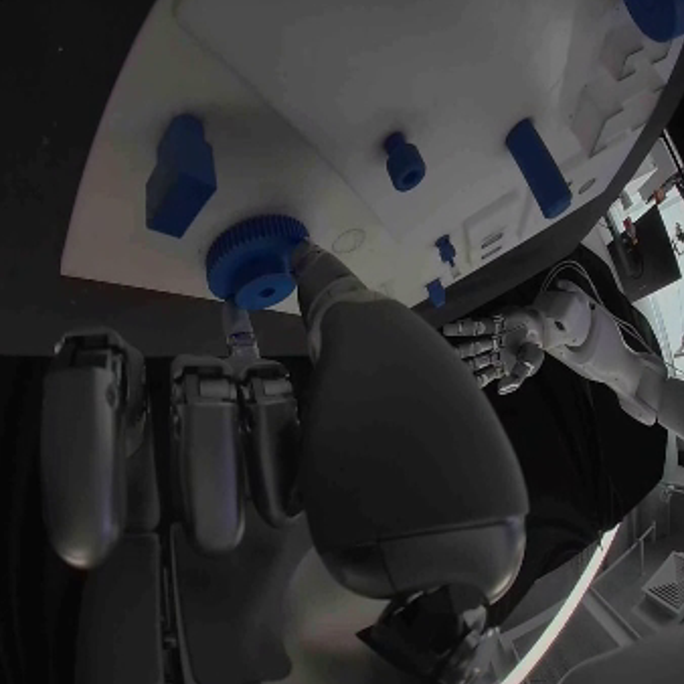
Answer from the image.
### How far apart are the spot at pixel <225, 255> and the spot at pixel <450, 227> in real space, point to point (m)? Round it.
0.18

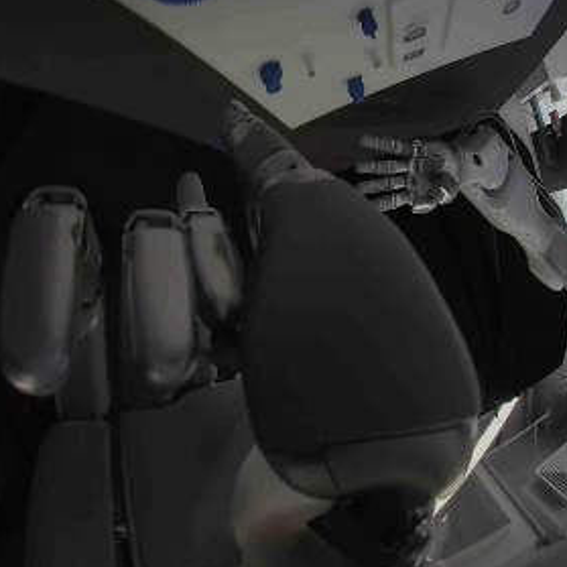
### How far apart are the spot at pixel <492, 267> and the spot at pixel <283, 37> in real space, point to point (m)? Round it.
1.47

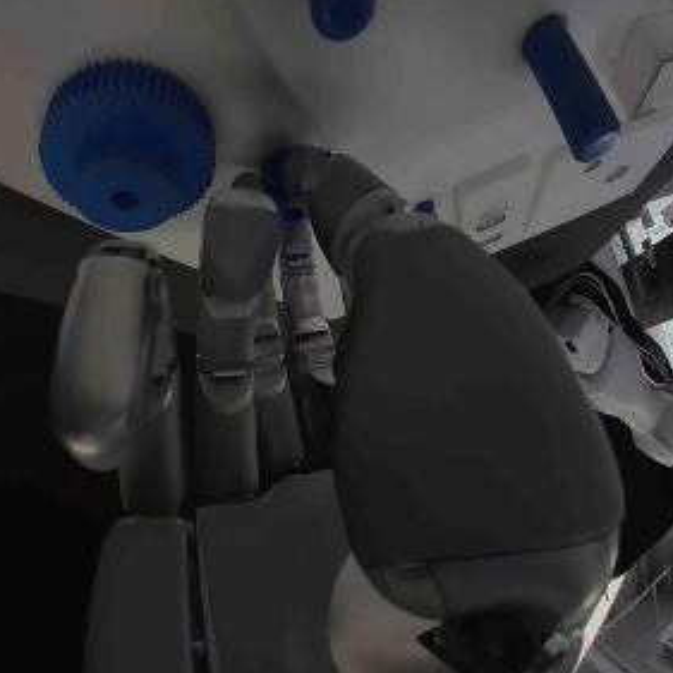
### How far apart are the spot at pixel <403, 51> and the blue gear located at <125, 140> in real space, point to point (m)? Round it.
0.08

